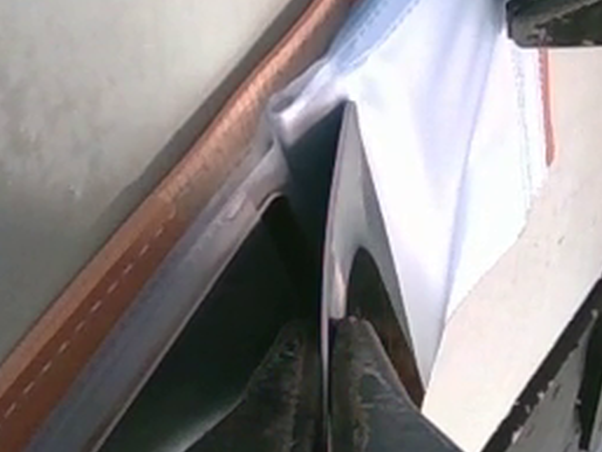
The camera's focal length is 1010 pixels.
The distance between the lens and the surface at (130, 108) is 0.117 m.
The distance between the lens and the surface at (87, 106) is 0.112 m.
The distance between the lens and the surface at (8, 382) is 0.113 m.
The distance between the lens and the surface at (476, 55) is 0.179 m.
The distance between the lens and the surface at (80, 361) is 0.123 m.
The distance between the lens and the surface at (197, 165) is 0.129 m.
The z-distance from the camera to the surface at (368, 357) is 0.123 m.
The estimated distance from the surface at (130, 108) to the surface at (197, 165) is 0.015 m.
